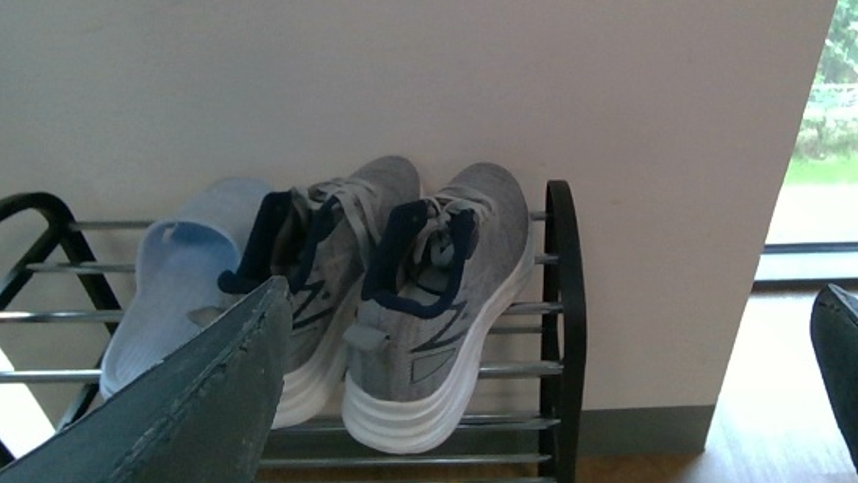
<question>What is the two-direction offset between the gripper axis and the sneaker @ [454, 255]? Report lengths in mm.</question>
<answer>42 millimeters to the left, then 211 millimeters down</answer>
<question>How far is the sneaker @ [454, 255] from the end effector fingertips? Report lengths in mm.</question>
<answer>~348 millimeters</answer>
